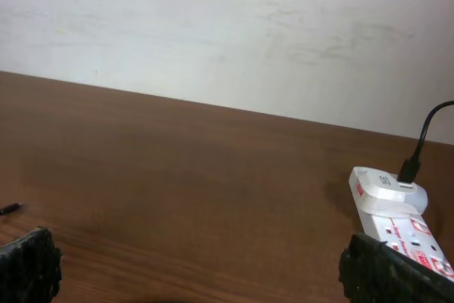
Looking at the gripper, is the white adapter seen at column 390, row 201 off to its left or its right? right
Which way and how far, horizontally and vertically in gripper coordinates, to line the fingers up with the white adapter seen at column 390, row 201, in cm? right: 20.0 cm and down: 13.1 cm
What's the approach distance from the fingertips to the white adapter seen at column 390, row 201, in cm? 19.6 cm
